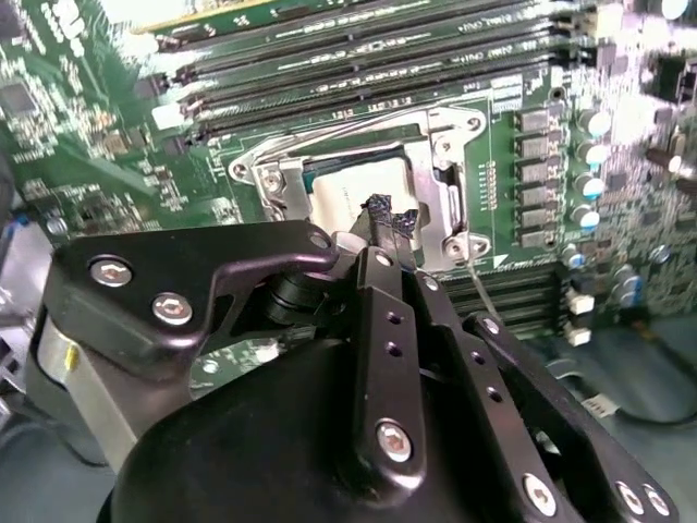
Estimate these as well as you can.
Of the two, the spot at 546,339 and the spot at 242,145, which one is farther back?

spot at 546,339

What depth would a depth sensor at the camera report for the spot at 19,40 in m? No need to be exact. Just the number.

0.15

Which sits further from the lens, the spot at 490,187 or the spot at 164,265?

spot at 490,187

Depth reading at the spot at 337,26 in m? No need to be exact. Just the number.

0.15

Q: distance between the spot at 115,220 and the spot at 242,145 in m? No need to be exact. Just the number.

0.07

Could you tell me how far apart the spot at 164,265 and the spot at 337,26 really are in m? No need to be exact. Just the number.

0.11

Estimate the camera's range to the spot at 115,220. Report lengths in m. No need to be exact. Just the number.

0.19

